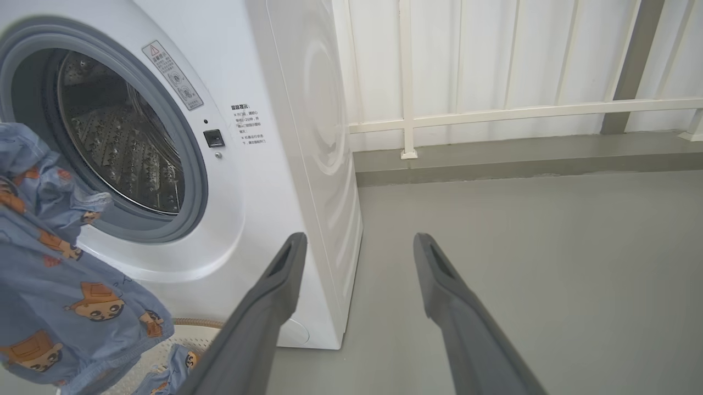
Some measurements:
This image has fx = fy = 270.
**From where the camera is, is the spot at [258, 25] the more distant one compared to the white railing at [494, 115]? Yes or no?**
No.

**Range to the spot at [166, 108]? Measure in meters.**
0.336 m.

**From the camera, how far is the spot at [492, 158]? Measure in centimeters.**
106.5 cm.

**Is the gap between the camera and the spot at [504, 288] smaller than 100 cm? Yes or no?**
Yes.

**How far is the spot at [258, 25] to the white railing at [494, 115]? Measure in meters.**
1.025 m.

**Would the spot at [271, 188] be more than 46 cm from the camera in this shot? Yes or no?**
No.

